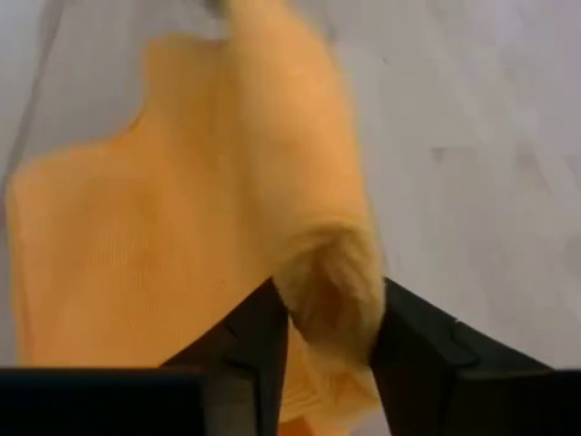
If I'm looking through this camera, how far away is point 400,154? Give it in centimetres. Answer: 24.7 cm.
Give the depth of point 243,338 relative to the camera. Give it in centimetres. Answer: 6.7 cm.
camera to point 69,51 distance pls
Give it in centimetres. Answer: 25.1 cm.
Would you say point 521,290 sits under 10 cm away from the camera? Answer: No.
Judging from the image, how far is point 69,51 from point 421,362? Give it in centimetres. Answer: 28.0 cm.
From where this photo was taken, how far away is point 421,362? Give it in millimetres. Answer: 67 mm.
